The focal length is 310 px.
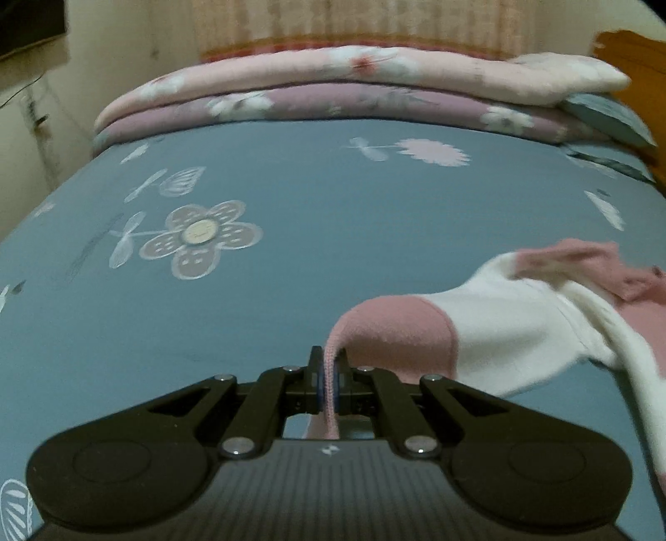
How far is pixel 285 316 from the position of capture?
301mm

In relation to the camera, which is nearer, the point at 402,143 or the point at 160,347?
the point at 160,347

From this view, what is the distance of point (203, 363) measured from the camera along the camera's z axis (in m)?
0.263

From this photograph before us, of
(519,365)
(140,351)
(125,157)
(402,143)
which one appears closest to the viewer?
(519,365)

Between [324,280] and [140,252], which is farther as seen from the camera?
[140,252]

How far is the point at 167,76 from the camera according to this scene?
2.623 ft

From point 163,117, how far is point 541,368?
3.657 ft

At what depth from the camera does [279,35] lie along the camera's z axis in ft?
5.507

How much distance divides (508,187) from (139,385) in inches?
24.32

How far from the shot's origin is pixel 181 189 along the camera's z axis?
512 millimetres

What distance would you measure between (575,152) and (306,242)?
865 millimetres

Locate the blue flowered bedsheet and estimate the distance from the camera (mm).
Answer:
(312, 208), 433 mm

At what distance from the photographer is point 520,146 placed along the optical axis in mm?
650

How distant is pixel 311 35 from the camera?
166.1 centimetres

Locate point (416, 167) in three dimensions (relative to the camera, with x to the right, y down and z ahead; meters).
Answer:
(0.156, -0.206, 0.523)

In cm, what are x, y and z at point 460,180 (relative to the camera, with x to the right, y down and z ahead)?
(22.8, -17.6, 49.0)

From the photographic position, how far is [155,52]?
60.49 inches

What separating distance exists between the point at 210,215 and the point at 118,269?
0.525 ft
